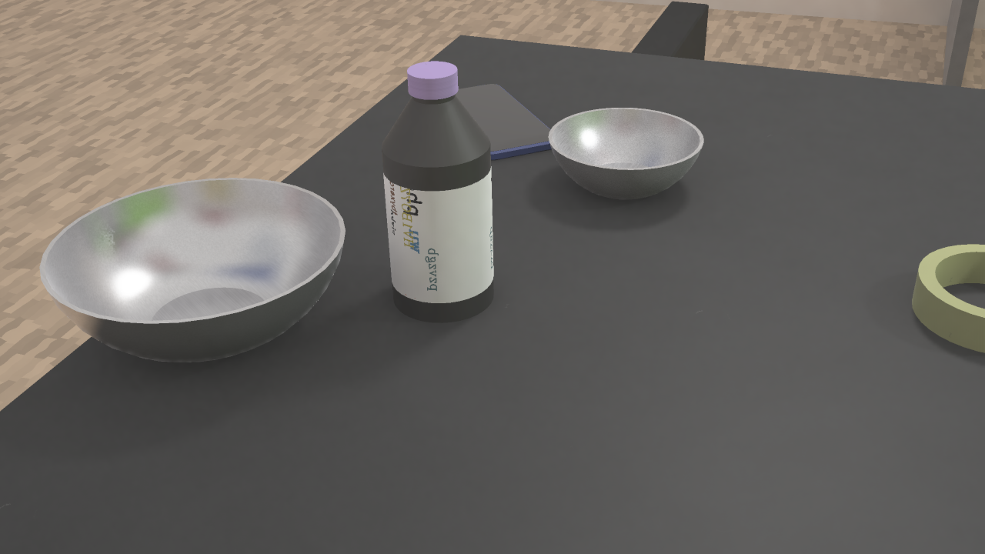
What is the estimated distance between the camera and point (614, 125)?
90.5cm

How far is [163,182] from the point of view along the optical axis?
2340 mm

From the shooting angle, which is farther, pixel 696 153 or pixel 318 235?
pixel 696 153

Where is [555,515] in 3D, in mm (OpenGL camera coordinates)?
(32, -120, -553)

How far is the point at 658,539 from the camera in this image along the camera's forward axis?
537 millimetres

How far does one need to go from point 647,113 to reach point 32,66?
2.535m

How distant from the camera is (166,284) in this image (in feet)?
2.431

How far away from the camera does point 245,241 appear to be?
2.495 ft

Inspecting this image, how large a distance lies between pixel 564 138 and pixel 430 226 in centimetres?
24.5

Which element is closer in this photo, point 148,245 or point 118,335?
point 118,335

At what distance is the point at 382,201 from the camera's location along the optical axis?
85.7 cm

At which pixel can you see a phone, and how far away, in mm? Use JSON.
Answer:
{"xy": [505, 121], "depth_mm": 968}

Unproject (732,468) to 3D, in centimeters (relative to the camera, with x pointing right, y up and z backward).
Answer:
(12.6, -10.1, -58.0)

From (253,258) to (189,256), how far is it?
0.044 meters

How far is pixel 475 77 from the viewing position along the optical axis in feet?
3.569

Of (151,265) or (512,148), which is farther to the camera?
(512,148)

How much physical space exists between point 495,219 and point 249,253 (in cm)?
18.5

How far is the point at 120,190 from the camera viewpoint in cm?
231.2

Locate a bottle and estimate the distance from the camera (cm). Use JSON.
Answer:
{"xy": [439, 201], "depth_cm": 66.3}
